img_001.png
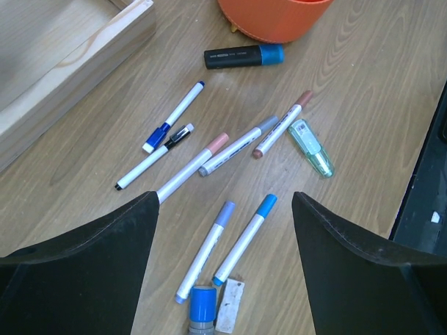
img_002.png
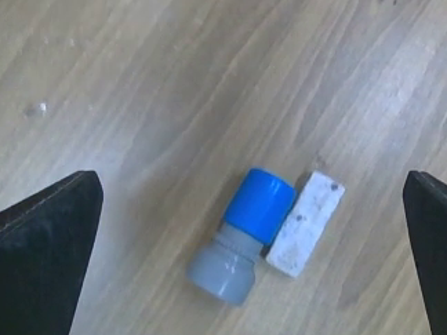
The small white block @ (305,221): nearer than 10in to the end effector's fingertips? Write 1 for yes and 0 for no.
1
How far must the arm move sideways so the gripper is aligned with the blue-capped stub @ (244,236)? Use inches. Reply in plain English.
From here, 0.3in left.
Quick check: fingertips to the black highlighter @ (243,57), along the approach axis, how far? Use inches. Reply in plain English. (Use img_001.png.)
Roughly 10.3in ahead of the tips.
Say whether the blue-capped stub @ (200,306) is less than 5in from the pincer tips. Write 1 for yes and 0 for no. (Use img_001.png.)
0
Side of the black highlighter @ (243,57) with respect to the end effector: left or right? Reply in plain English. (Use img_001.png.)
Right for the black highlighter @ (243,57).
